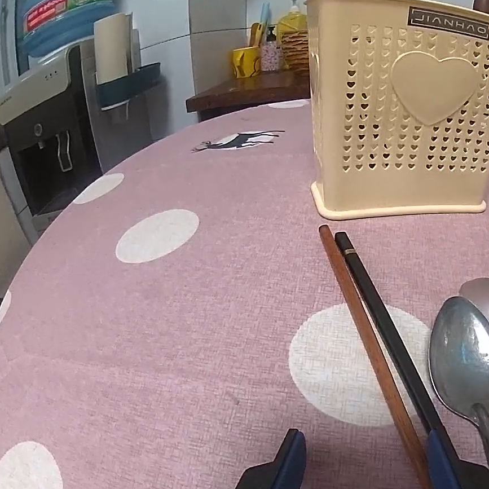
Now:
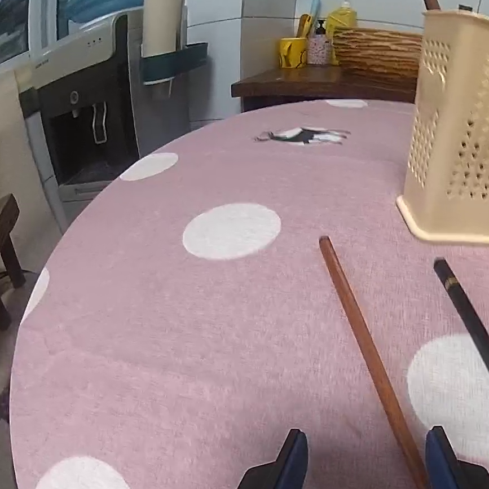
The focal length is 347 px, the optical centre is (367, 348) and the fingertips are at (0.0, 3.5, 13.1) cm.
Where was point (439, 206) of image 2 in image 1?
[339, 182]
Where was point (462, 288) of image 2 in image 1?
[358, 257]
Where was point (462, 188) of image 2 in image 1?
[358, 160]
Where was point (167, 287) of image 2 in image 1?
[99, 291]
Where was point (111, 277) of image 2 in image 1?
[57, 290]
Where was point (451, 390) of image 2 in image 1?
[335, 357]
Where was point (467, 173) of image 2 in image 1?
[361, 144]
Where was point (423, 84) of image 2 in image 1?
[311, 68]
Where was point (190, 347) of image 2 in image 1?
[109, 339]
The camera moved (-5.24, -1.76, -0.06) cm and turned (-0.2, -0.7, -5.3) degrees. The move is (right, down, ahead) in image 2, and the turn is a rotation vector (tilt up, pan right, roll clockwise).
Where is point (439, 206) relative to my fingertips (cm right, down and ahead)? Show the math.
Same point in image 1: (339, 182)
Lens distortion: too large to triangulate
Estimated depth ~ 20.7 cm
Right of the camera ~ 4.6 cm
Down from the camera ~ -9.1 cm
From the fingertips = (right, down, depth) - fingertips = (4.6, -9.1, 20.7) - (0.0, 3.5, 13.1) = (4.6, -12.6, 7.6) cm
Is that point where the fingertips would close? no
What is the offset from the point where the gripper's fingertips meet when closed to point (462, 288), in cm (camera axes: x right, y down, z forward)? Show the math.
Same point in image 1: (358, 257)
Lens distortion: small
Without the rotation = (358, 257) rotated by (0.2, 0.7, 5.3) degrees = (371, 255)
Disparity in x = 371 - 462 = -91 px
Pixels from centre = 371 - 367 = 4 px
Depth = (focal length * move right - pixels from centre * move ahead) / disparity = (347 * (-5.24) - 4 * (-0.06)) / (-91) = (-1818.28 - (-0.24)) / (-91) = -1818.04 / (-91) = 20.0 cm
Right of the camera ~ 5.7 cm
Down from the camera ~ -3.6 cm
From the fingertips = (right, down, depth) - fingertips = (5.7, -3.6, 20.0) - (0.0, 3.5, 13.1) = (5.7, -7.1, 6.9) cm
Is that point where the fingertips would close? no
